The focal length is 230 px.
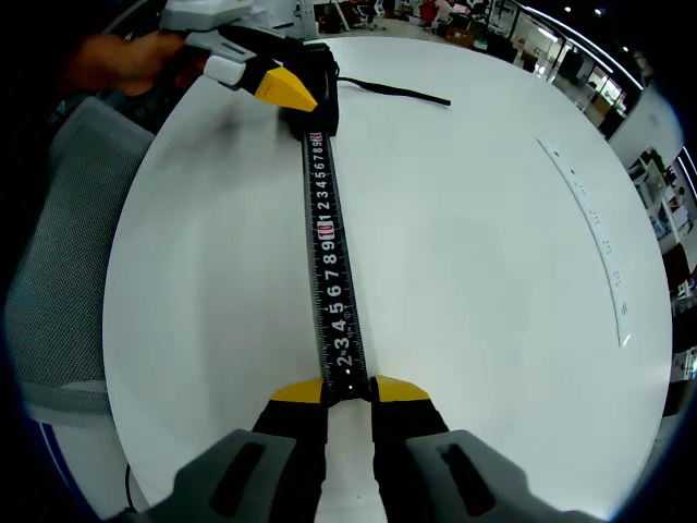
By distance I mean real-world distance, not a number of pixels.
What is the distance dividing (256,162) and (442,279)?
0.604 feet

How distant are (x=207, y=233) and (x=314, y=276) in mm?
106

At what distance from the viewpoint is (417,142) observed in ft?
0.614

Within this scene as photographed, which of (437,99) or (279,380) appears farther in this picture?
(437,99)

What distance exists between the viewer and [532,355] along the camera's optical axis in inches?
4.88

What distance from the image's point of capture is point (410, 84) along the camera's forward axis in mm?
232

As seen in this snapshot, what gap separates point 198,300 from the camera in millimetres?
141

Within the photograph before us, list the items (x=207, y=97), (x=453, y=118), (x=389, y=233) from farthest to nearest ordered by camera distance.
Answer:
(x=207, y=97), (x=453, y=118), (x=389, y=233)

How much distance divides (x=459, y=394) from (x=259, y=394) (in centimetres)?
12.6

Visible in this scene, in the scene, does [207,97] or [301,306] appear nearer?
[301,306]

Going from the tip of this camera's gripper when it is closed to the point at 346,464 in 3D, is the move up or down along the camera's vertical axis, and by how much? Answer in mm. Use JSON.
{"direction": "down", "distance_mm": 60}

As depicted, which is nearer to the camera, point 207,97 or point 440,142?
point 440,142

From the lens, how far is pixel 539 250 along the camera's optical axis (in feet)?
0.496

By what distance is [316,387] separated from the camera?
94 millimetres

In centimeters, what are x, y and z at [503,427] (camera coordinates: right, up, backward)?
(10.8, -11.3, -10.8)

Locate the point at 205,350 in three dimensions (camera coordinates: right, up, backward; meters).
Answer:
(-0.101, -0.056, -0.130)

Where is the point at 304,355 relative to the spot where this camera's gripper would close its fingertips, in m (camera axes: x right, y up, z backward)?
(-0.032, 0.010, -0.005)

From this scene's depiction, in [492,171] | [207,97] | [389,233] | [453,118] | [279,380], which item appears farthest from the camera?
[207,97]

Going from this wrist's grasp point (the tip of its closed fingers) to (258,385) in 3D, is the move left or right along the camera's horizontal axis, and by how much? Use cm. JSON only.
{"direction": "left", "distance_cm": 6.2}

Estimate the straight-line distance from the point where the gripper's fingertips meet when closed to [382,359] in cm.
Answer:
1.7

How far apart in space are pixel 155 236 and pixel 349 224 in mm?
187

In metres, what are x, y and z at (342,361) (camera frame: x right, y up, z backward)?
(-0.005, -0.047, -0.111)

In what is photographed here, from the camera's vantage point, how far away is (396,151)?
18.2cm

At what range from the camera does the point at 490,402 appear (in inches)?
4.56

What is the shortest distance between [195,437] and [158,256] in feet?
0.509

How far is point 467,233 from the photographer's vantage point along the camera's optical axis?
15.5cm

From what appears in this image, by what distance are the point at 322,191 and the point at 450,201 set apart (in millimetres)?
99
